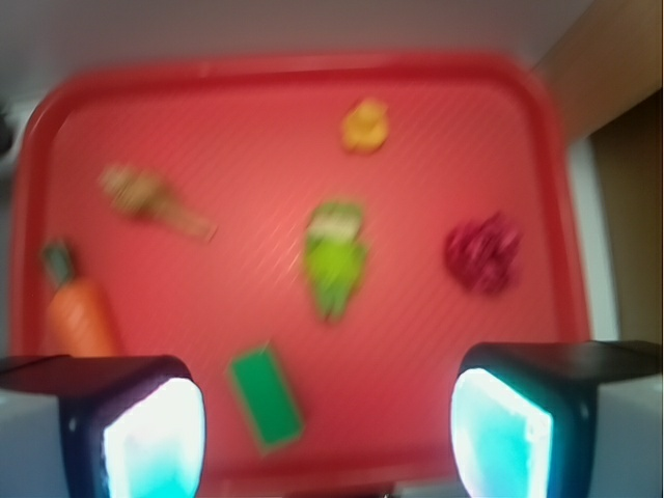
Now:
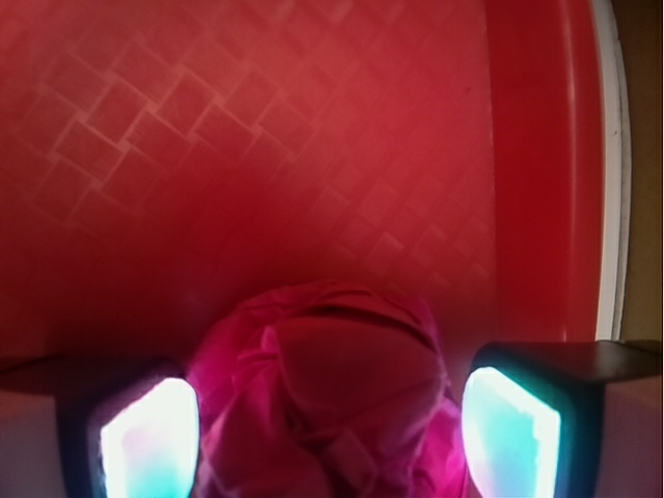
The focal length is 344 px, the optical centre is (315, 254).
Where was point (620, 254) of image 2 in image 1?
[605, 232]
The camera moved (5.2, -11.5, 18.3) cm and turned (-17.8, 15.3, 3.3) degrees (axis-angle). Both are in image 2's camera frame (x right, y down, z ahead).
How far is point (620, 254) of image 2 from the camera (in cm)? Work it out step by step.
Same point in image 1: (605, 232)
Lens distortion: too large to triangulate
Depth by eye ≈ 10.7 cm
